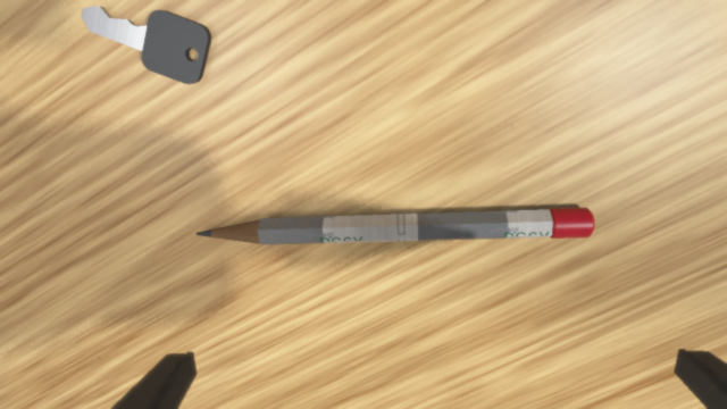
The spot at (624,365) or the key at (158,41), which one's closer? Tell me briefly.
The key at (158,41), I think.
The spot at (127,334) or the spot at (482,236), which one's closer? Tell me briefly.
The spot at (482,236), I think.
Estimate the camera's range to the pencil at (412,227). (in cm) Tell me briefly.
Depth: 15.4 centimetres.
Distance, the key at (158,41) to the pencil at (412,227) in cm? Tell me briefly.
9.7 centimetres or so.
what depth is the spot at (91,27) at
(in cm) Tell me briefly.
14.6 centimetres from the camera.
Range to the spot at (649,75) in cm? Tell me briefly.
The spot at (649,75) sits about 14.3 centimetres away.
